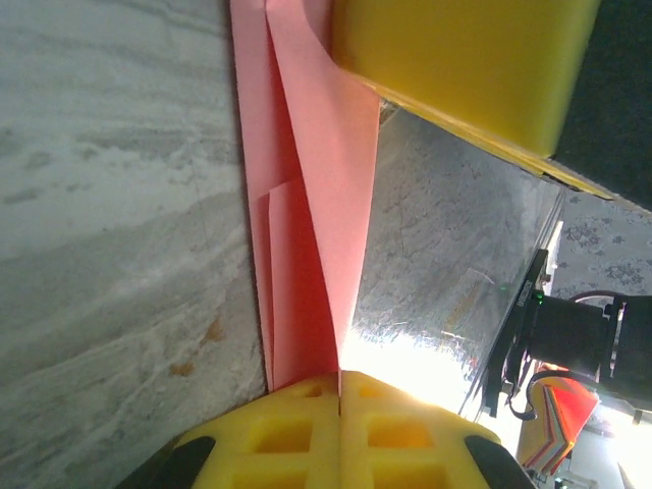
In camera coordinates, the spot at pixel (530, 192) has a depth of 32.0 cm.
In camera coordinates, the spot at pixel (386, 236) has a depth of 11.7 cm.
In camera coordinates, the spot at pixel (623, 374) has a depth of 30.9 cm.
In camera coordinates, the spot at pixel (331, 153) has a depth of 8.4 cm.
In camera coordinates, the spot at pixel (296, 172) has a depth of 7.7 cm.
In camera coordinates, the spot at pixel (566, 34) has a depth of 5.3 cm.
